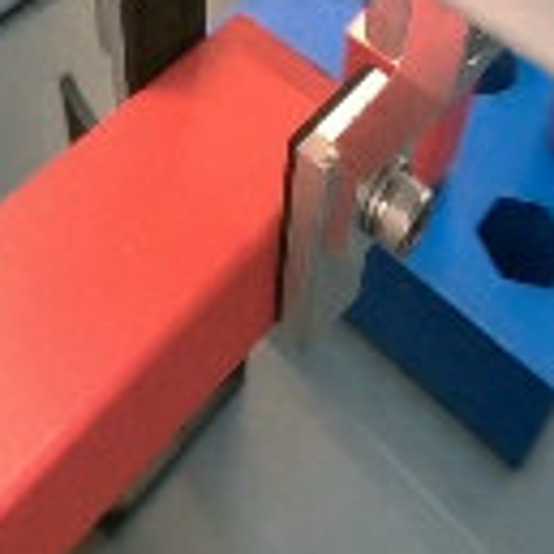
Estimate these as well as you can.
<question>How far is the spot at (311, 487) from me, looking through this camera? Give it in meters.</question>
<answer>0.305 m</answer>
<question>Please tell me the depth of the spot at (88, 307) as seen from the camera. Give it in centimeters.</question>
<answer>11.6 cm</answer>
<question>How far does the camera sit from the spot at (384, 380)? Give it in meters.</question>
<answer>0.337 m</answer>
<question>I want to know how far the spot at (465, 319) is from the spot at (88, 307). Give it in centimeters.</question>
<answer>21.5 cm</answer>
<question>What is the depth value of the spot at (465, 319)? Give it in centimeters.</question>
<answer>29.8 cm</answer>
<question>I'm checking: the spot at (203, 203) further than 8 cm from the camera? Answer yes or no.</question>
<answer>yes</answer>
